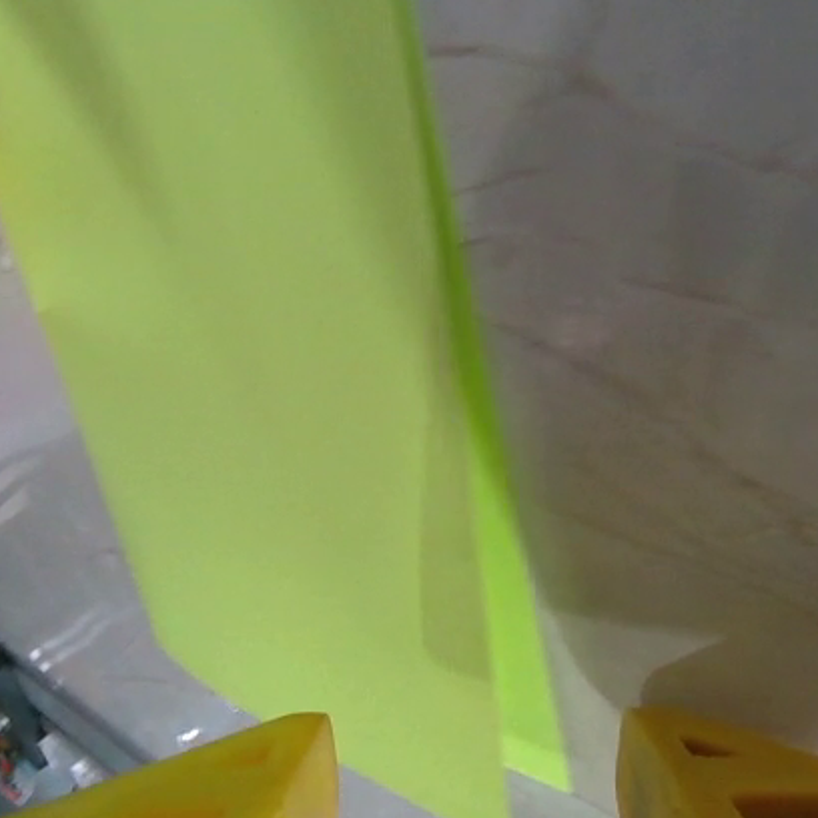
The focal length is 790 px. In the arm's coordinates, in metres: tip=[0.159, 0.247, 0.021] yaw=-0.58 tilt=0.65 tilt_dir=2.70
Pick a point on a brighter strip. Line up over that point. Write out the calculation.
Brighter strip: pixel (506, 598)
Where the gripper would land: (539, 681)
Offset right in the picture ≈ -0.005 m
Offset up in the picture ≈ 0.011 m
Picture right, in the arm's axes = (cos(yaw), sin(yaw)) = (cos(-0.58), sin(-0.58)) = (0.836, -0.548)
Picture up, in the arm's axes = (-sin(yaw), cos(yaw)) = (0.548, 0.836)
Move = offset right * picture right + offset up * picture up = -0.005 * (0.836, -0.548) + 0.011 * (0.548, 0.836) = (0.002, 0.012) m
New position = tip + move = (0.159, 0.247) + (0.002, 0.012) = (0.161, 0.259) m
Length of the move = sqrt(0.002^2 + 0.012^2) = 0.012 m
Lined up before moving (within 0.02 m)? 0.012 < 0.02, so yes
